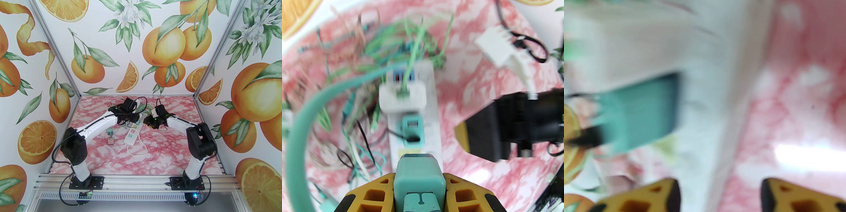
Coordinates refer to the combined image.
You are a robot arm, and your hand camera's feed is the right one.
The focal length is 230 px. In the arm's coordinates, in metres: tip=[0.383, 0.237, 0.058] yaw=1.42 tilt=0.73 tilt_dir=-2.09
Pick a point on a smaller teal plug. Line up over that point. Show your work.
Smaller teal plug: pixel (644, 116)
Spot straight below the gripper: (781, 144)
Gap right in the picture ≈ -0.052 m
Gap up in the picture ≈ 0.024 m
Picture right, in the arm's axes = (cos(yaw), sin(yaw)) = (cos(1.42), sin(1.42)) = (0.150, 0.989)
Picture up, in the arm's axes = (-sin(yaw), cos(yaw)) = (-0.989, 0.150)
Move = gap right * picture right + gap up * picture up = -0.052 * (0.150, 0.989) + 0.024 * (-0.989, 0.150) = (-0.032, -0.048) m
Target = tip + move = (0.383, 0.237) + (-0.032, -0.048) = (0.351, 0.189) m
Distance to move = sqrt((-0.032)^2 + (-0.048)^2) = 0.058 m
Lined up before the move (within 0.02 m)? 0.058 >= 0.02, so no
